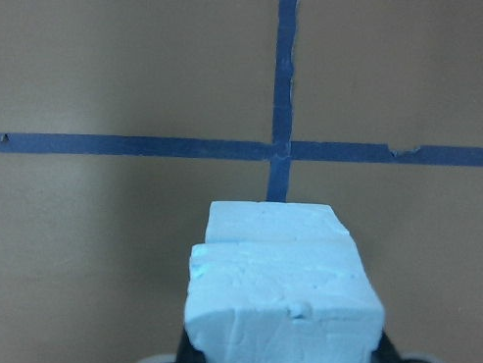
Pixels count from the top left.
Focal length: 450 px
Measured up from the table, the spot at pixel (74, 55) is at 0 inches.
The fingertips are 3 inches off the table.
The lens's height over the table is 9 inches.
